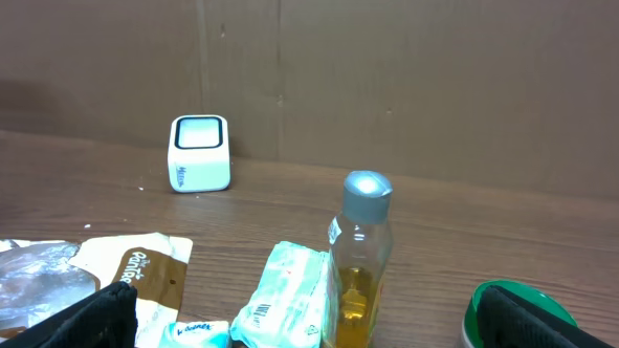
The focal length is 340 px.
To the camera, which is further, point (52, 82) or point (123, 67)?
point (52, 82)

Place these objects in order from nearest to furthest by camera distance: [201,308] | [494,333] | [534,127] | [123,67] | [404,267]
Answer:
[494,333] < [201,308] < [404,267] < [534,127] < [123,67]

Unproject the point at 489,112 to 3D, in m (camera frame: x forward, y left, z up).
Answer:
(0.542, -0.291, 0.099)

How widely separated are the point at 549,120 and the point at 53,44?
893 mm

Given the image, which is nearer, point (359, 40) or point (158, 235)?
point (158, 235)

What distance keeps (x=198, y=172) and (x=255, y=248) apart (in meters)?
0.173

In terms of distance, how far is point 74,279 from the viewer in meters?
0.317

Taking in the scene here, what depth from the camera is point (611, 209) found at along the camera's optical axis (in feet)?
1.739

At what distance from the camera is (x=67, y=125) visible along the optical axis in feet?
2.378

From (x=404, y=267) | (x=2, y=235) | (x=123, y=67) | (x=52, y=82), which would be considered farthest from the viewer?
(x=52, y=82)

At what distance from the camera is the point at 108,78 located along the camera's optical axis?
65.9 centimetres

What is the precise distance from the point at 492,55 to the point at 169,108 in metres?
0.570

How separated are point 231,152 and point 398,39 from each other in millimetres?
363

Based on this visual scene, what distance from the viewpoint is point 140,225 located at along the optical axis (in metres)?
0.440

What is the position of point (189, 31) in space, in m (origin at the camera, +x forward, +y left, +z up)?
(0.590, 0.208, 0.245)

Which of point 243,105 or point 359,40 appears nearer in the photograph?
point 359,40

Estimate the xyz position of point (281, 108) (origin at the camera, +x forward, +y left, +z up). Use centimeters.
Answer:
(61.1, 5.0, 11.7)

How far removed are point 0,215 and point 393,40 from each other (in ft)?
1.975

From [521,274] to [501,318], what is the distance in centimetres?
36.6

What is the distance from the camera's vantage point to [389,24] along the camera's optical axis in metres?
0.521

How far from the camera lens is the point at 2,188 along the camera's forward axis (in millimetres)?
514

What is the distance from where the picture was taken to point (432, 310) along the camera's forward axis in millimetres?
329

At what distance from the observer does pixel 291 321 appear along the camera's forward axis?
281 millimetres
